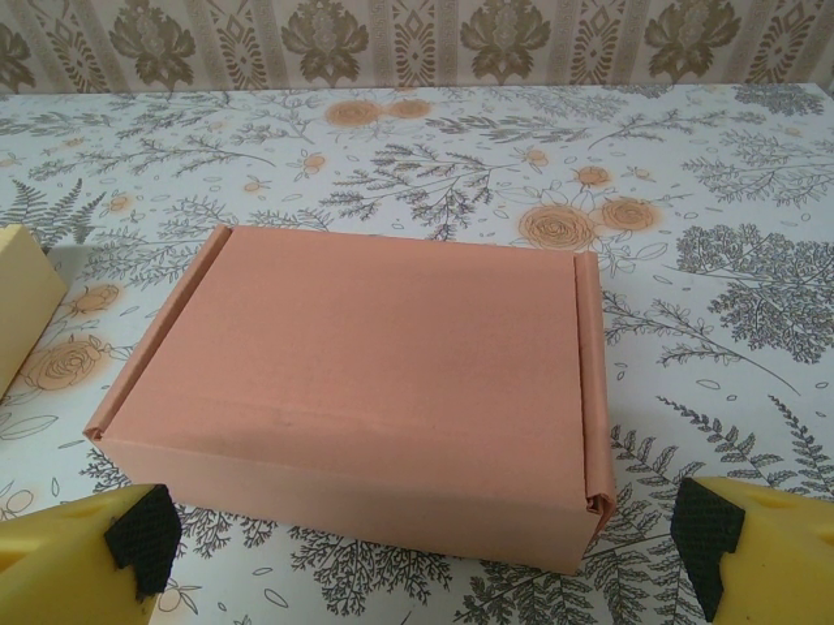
1. Ignoring left-right and up-down, how far ahead of the fingers along the tool axis is the salmon paper box at (392, 391)? Give it in inches. Leave out the unit.
2.4
2. How far left or right of the fingertips is the salmon paper box at (392, 391)? Give it in inches.
left: 0.4
